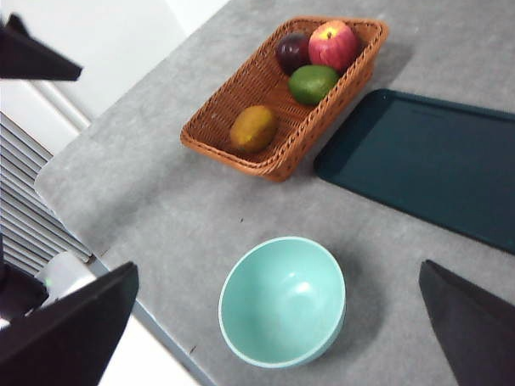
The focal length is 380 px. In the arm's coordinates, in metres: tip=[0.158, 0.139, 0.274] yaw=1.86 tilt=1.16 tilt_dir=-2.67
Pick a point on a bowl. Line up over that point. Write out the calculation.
Bowl: at (282, 301)
Spot straight below the gripper: below the picture
Error right in the picture ≈ -0.096 m
Error up in the picture ≈ 0.116 m
Picture right, in the arm's axes = (cos(yaw), sin(yaw)) = (cos(1.86), sin(1.86)) = (-0.285, 0.958)
Picture up, in the arm's axes = (-sin(yaw), cos(yaw)) = (-0.958, -0.285)
Move = error right × picture right + error up × picture up = -0.096 × (-0.285, 0.958) + 0.116 × (-0.958, -0.285) = (-0.084, -0.125) m
New position = tip + move = (0.158, 0.139) + (-0.084, -0.125) = (0.074, 0.014) m
Distance to move = √((-0.084)² + (-0.125)²) = 0.151 m
Lined up before the move (within 0.02 m)? 0.151 ≥ 0.02, so no
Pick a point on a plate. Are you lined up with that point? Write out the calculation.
Plate: at (442, 166)
Spot straight below the gripper: below the picture
Error right in the picture ≈ 0.094 m
Error up in the picture ≈ 0.240 m
Picture right, in the arm's axes = (cos(yaw), sin(yaw)) = (cos(1.86), sin(1.86)) = (-0.285, 0.958)
Picture up, in the arm's axes = (-sin(yaw), cos(yaw)) = (-0.958, -0.285)
Move = error right × picture right + error up × picture up = 0.094 × (-0.285, 0.958) + 0.240 × (-0.958, -0.285) = (-0.257, 0.022) m
New position = tip + move = (0.158, 0.139) + (-0.257, 0.022) = (-0.099, 0.161) m
Distance to move = √((-0.257)² + 0.022²) = 0.258 m
Lined up (within 0.02 m)? 0.258 ≥ 0.02, so no
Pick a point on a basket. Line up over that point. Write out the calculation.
Basket: at (280, 160)
Spot straight below the gripper: below the picture
Error right in the picture ≈ -0.073 m
Error up in the picture ≈ 0.257 m
Picture right, in the arm's axes = (cos(yaw), sin(yaw)) = (cos(1.86), sin(1.86)) = (-0.285, 0.958)
Picture up, in the arm's axes = (-sin(yaw), cos(yaw)) = (-0.958, -0.285)
Move = error right × picture right + error up × picture up = -0.073 × (-0.285, 0.958) + 0.257 × (-0.958, -0.285) = (-0.225, -0.143) m
New position = tip + move = (0.158, 0.139) + (-0.225, -0.143) = (-0.067, -0.004) m
Distance to move = √((-0.225)² + (-0.143)²) = 0.267 m
Lined up before the move (within 0.02 m)? 0.267 ≥ 0.02, so no
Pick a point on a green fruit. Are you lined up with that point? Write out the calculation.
Green fruit: at (314, 82)
Spot straight below the gripper: below the picture
Error right in the picture ≈ -0.023 m
Error up in the picture ≈ 0.379 m
Picture right, in the arm's axes = (cos(yaw), sin(yaw)) = (cos(1.86), sin(1.86)) = (-0.285, 0.958)
Picture up, in the arm's axes = (-sin(yaw), cos(yaw)) = (-0.958, -0.285)
Move = error right × picture right + error up × picture up = -0.023 × (-0.285, 0.958) + 0.379 × (-0.958, -0.285) = (-0.357, -0.130) m
New position = tip + move = (0.158, 0.139) + (-0.357, -0.130) = (-0.199, 0.009) m
Distance to move = √((-0.357)² + (-0.130)²) = 0.380 m
Lined up (within 0.02 m)? 0.380 ≥ 0.02, so no
